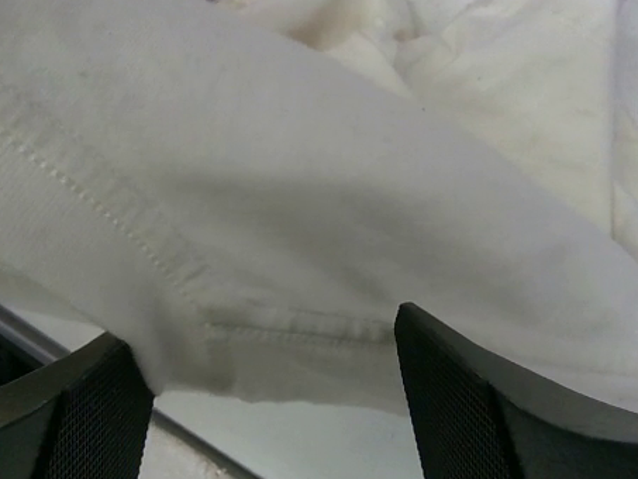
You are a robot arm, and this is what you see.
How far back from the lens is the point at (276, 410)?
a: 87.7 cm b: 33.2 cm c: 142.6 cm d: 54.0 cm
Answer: b
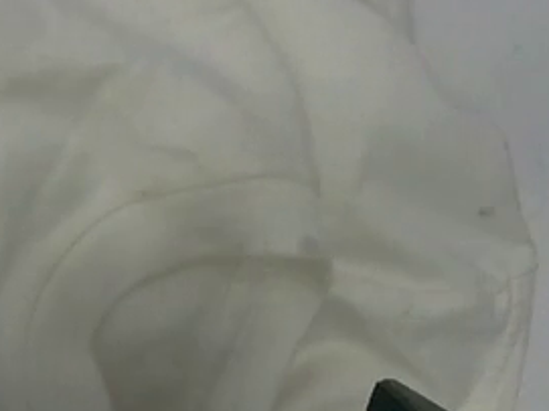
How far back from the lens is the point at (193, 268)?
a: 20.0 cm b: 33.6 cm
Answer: a
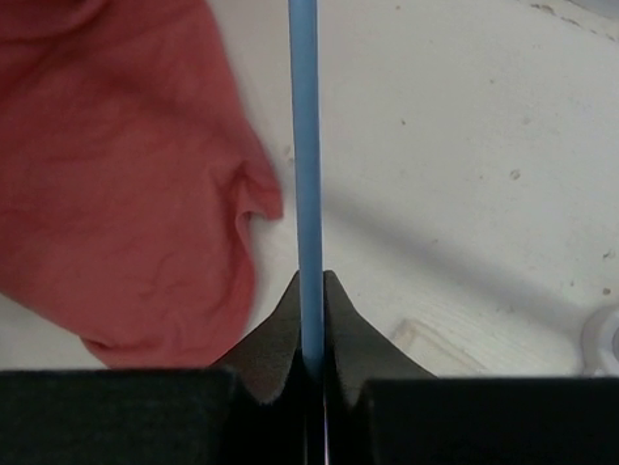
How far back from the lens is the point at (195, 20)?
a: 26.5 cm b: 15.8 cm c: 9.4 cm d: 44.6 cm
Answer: d
